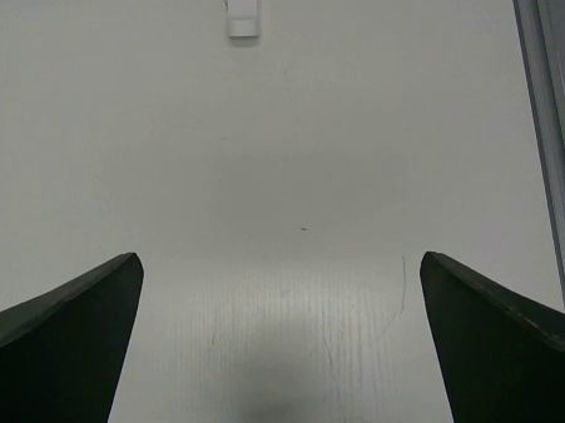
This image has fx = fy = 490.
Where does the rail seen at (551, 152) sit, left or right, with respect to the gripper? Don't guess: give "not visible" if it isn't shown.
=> right
